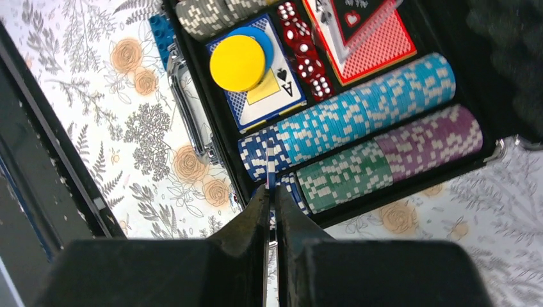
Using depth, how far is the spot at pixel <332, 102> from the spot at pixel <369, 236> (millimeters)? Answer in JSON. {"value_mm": 126}
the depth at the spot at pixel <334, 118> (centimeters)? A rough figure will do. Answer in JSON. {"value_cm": 21}
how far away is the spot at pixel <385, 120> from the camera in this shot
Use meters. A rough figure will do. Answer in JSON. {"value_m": 0.21}
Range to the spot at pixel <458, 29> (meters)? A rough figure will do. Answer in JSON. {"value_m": 0.20}
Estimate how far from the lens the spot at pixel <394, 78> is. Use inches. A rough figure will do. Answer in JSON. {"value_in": 8}
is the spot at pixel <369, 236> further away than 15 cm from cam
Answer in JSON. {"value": true}
